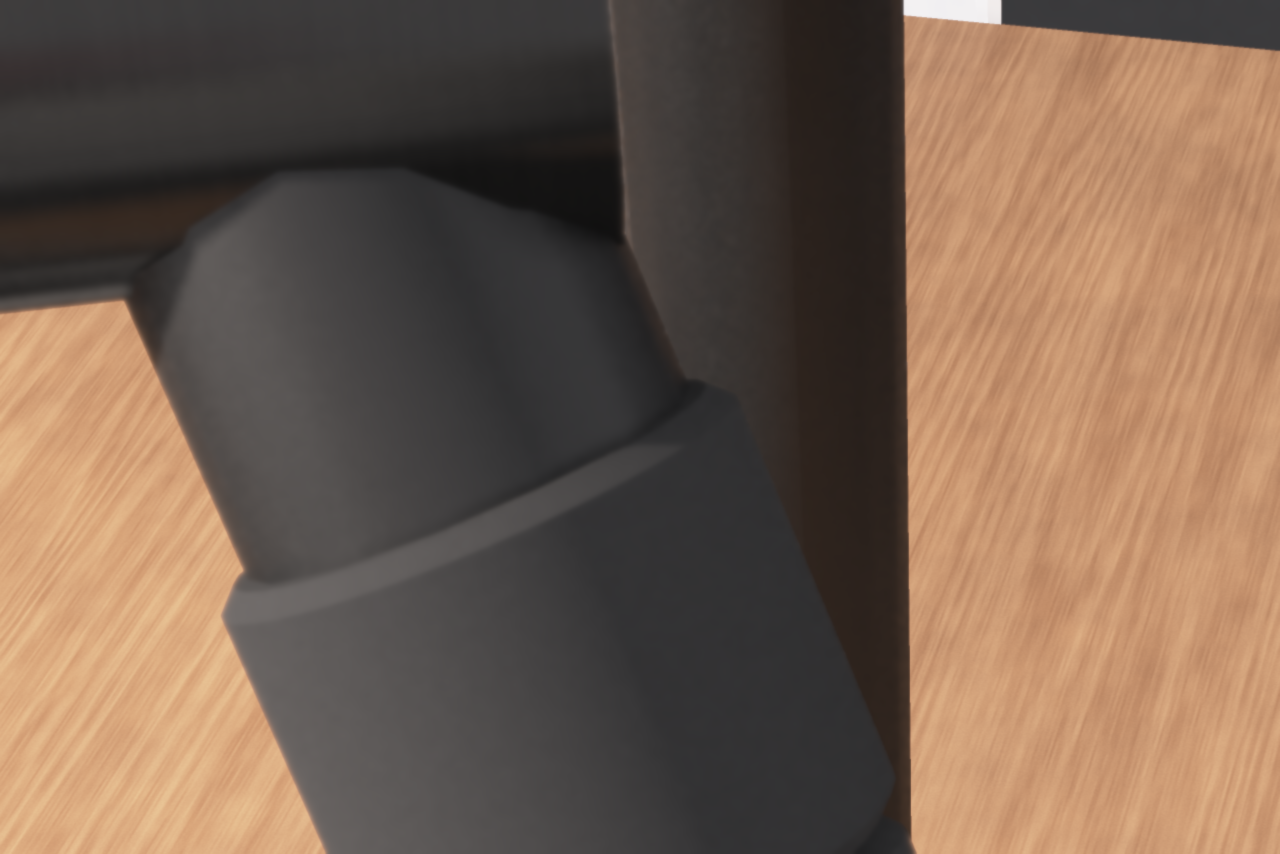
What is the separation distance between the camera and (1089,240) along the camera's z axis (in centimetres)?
151.0

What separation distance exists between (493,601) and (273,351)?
3.9 centimetres

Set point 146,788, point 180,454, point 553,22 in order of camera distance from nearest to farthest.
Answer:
point 553,22 < point 146,788 < point 180,454

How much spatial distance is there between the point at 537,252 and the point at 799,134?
29.5 centimetres

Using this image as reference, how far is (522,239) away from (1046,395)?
40.05 inches

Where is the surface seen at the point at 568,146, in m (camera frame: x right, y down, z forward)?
(-0.008, -0.033, 0.413)

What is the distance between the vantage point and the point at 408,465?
41.6 cm

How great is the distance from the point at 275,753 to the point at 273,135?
0.89 meters

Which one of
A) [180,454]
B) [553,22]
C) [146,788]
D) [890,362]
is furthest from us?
[180,454]

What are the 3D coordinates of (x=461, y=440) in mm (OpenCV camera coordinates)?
(-21, 2, 417)

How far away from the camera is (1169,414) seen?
1406mm

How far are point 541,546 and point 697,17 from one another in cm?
29.4

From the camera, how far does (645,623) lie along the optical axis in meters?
0.42

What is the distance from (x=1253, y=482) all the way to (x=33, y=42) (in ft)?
3.33

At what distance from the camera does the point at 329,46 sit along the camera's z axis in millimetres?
403

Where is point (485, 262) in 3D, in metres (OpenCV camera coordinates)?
(-0.018, -0.019, 0.418)

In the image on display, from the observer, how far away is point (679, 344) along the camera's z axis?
2.481 feet

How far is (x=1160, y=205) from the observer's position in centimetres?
152.8

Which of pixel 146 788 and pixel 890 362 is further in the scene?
pixel 146 788

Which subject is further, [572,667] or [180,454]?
[180,454]

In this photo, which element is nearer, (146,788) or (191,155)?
(191,155)

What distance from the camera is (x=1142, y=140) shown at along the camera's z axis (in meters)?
1.57

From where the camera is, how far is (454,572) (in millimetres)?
413
